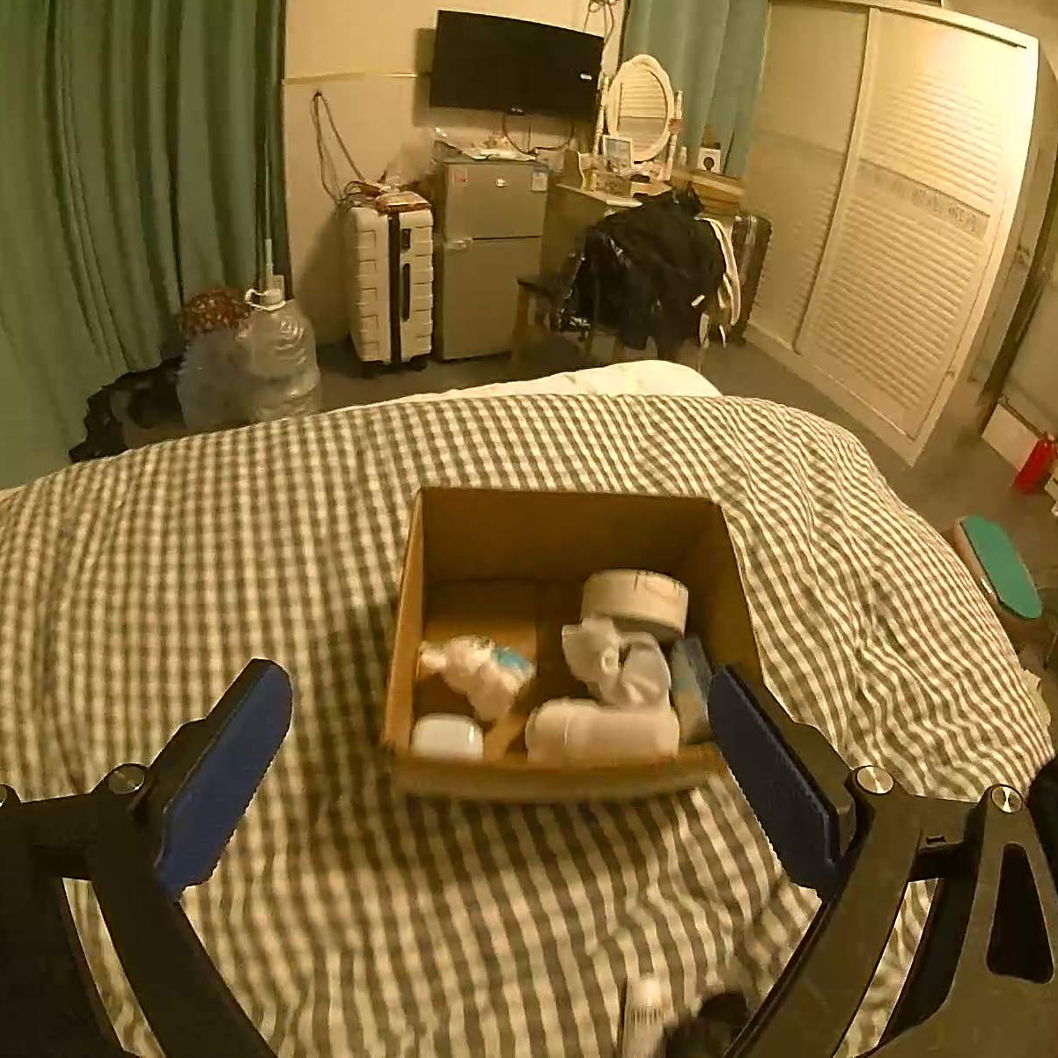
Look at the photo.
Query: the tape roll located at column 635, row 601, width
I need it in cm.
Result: 3.9
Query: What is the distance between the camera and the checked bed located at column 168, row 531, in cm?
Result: 43.8
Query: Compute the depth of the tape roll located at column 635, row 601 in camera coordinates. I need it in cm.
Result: 34.9
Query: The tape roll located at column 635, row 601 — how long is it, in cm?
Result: 7.5
